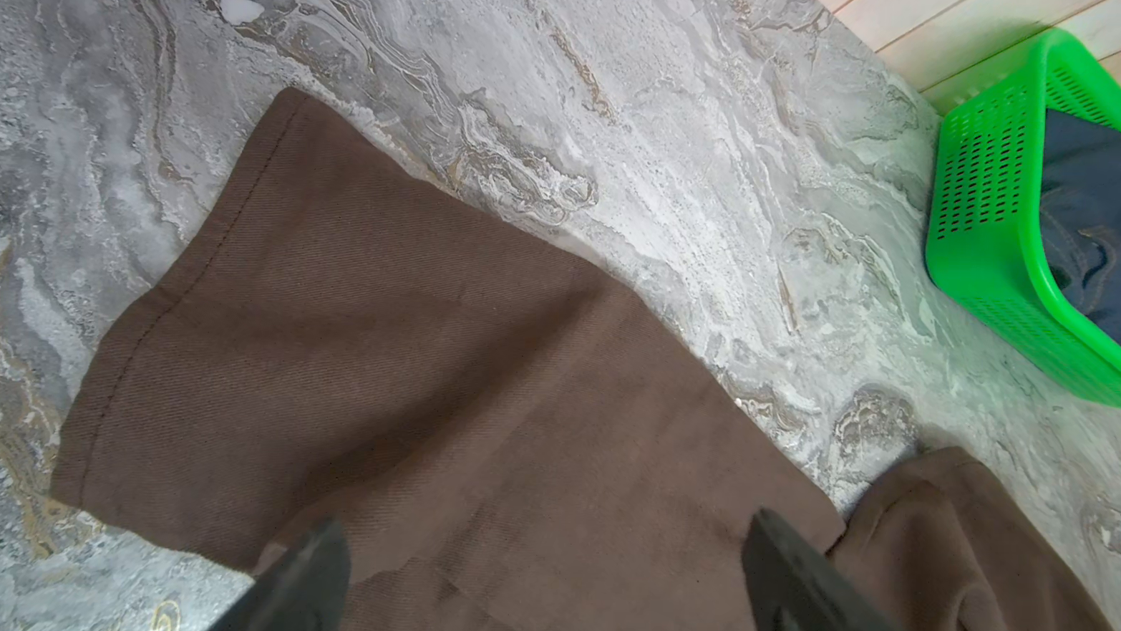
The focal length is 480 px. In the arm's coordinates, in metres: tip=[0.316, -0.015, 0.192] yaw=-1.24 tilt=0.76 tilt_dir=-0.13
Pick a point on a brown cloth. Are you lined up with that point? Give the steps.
Brown cloth: pixel (375, 362)
Going straight down, the gripper lands at: (404, 435)
Error right in the image ≈ -0.017 m
Error up in the image ≈ 0.036 m
Image right, in the arm's axes = (cos(yaw), sin(yaw)) = (cos(-1.24), sin(-1.24)) = (0.325, -0.946)
Image up, in the arm's axes = (-sin(yaw), cos(yaw)) = (0.946, 0.325)
Move = error right × image right + error up × image up = -0.017 × (0.325, -0.946) + 0.036 × (0.946, 0.325) = (0.029, 0.028) m
New position = tip + move = (0.316, -0.015) + (0.029, 0.028) = (0.345, 0.013) m
Length of the move = √(0.029² + 0.028²) = 0.040 m
Lined up (within 0.02 m)? 0.040 ≥ 0.02, so no
